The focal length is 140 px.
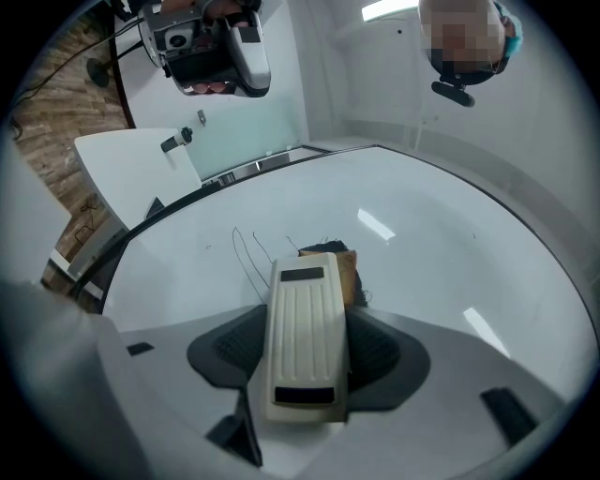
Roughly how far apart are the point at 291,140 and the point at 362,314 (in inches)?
97.86

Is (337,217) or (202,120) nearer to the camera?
(337,217)

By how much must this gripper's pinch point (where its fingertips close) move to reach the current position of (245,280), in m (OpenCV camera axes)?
(-0.052, -0.009, 0.031)

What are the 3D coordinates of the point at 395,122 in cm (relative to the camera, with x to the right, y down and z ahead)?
(132.9, -166.1, 146.2)

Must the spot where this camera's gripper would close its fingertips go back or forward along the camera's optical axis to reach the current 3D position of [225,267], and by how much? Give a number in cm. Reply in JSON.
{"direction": "forward", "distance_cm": 4.6}

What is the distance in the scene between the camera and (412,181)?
0.24 metres

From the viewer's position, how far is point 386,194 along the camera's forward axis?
0.21m

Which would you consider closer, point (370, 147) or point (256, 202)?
point (256, 202)

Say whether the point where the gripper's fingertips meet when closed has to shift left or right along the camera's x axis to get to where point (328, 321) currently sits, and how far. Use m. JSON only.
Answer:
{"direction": "right", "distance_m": 0.024}

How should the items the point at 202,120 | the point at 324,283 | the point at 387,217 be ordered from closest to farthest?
the point at 324,283 < the point at 387,217 < the point at 202,120

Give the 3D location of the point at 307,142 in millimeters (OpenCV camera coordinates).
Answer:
(84, -1617, 2105)

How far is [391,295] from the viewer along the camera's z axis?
0.11 metres

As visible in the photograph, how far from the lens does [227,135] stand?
1509mm

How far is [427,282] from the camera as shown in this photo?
0.347 feet

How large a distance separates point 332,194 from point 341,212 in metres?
0.05

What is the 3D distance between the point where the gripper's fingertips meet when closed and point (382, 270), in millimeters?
89

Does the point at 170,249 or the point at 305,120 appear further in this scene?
the point at 305,120

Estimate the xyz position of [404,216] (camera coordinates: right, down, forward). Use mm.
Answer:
(144, -32, 172)

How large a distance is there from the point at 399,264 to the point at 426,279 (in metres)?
0.03

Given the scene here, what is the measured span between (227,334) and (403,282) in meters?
0.14

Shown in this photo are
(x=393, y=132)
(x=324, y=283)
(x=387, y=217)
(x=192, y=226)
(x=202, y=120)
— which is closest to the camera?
(x=324, y=283)

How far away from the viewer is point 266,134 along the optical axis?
5.748ft

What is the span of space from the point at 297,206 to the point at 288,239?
0.230 ft

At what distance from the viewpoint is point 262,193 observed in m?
0.27

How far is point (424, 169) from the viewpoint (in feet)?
0.94

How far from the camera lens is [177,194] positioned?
2.157ft

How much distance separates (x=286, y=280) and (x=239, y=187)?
29.7 centimetres
